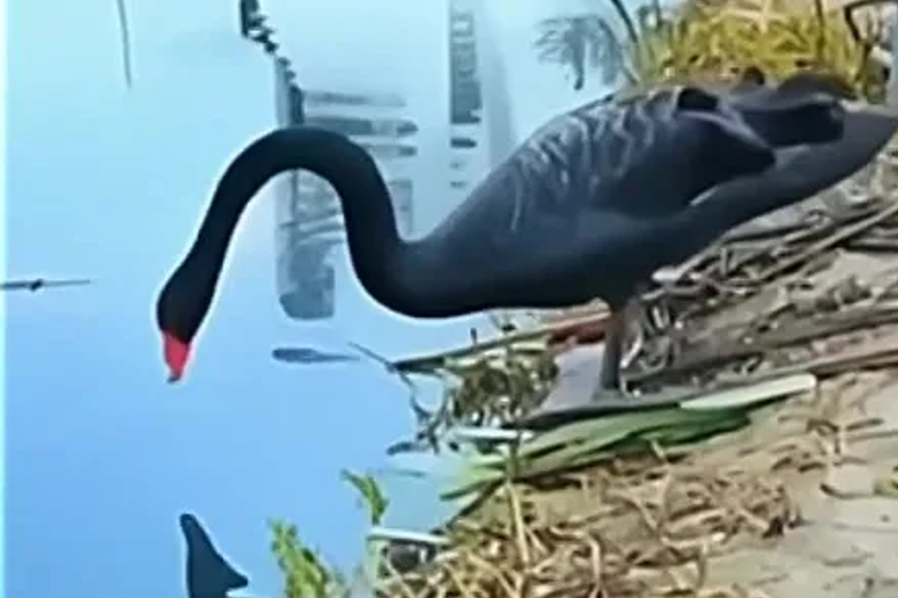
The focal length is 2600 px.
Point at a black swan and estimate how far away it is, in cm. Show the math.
Position in the image: (555, 203)
Edges: (162, 289), (892, 136)
Span in pixels = √((892 − 162)² + (289 − 136)²) = 746 px
Actual span ≈ 90.0 cm
Distance from the camera = focal length × actual span ÷ span in pixels = 2600 × 90.0 ÷ 746 = 313.7 cm
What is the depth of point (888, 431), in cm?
308.1
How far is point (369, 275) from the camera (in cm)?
315.5
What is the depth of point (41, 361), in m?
3.174
